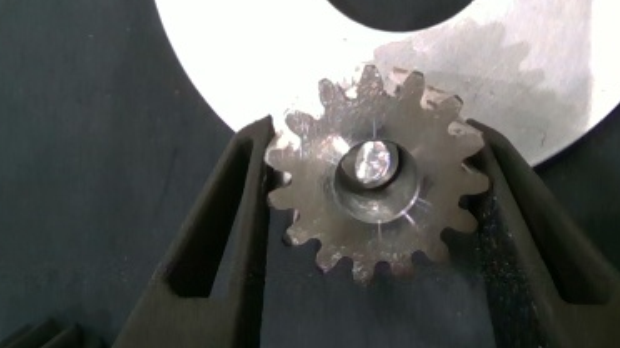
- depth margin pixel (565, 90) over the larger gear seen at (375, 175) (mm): 31
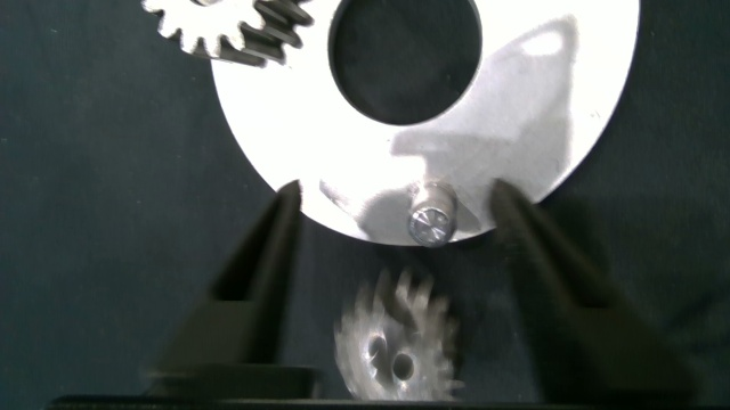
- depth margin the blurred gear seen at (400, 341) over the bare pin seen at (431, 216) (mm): 21
